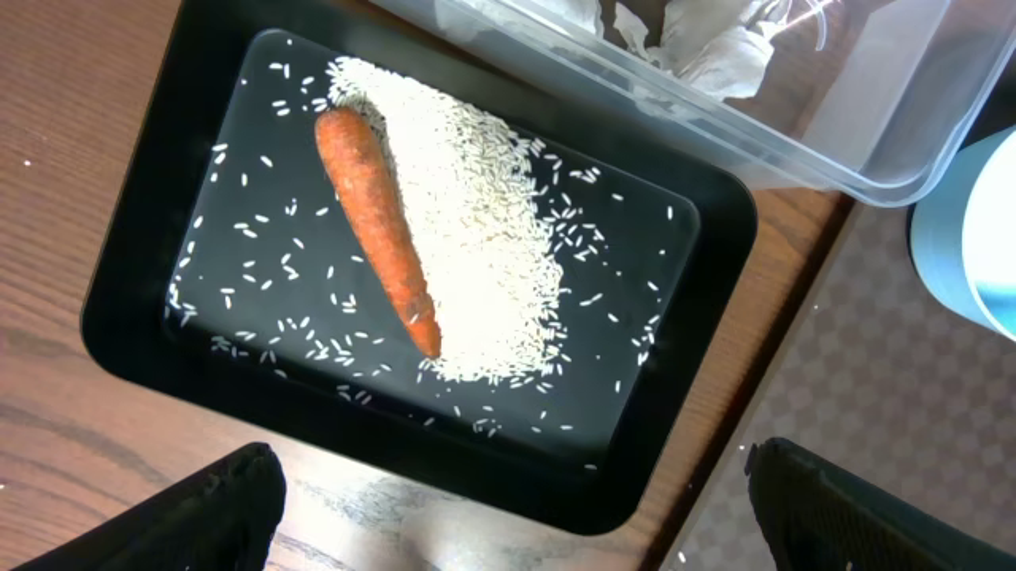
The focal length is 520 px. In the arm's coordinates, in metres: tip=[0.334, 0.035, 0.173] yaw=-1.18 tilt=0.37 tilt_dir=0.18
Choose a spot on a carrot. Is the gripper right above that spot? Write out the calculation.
Carrot: pixel (351, 153)
Where the gripper would land: (482, 319)
Gap right in the picture: about -0.061 m
Gap up in the picture: about 0.080 m
Picture right, in the arm's axes = (cos(yaw), sin(yaw)) = (cos(-1.18), sin(-1.18)) = (0.381, -0.925)
Picture up, in the arm's axes = (-sin(yaw), cos(yaw)) = (0.925, 0.381)
Move = gap right * picture right + gap up * picture up = -0.061 * (0.381, -0.925) + 0.080 * (0.925, 0.381) = (0.051, 0.087) m
Target = tip + move = (0.334, 0.035) + (0.051, 0.087) = (0.385, 0.122) m
Distance to move = sqrt(0.051^2 + 0.087^2) = 0.101 m
Lined up (within 0.02 m)? 0.101 >= 0.02, so no
